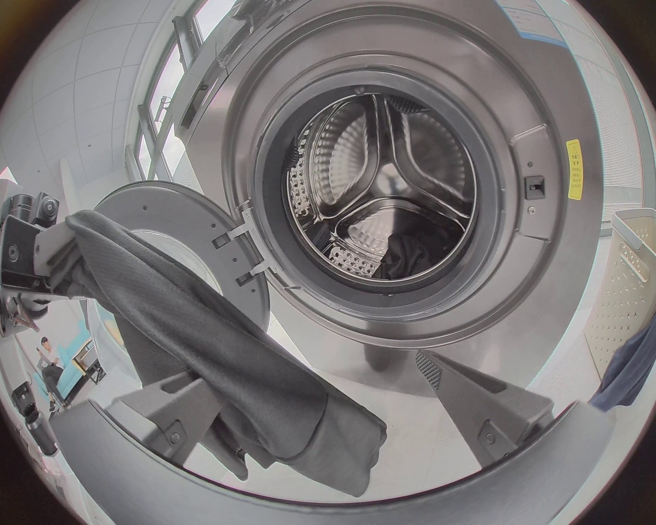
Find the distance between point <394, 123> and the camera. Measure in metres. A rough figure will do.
0.34 m
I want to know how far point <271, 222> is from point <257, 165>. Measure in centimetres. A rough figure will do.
9 cm
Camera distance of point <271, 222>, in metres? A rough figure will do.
0.28 m
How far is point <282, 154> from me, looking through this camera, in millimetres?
231 mm
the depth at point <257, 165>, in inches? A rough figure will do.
9 in
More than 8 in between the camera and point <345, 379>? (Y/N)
Y
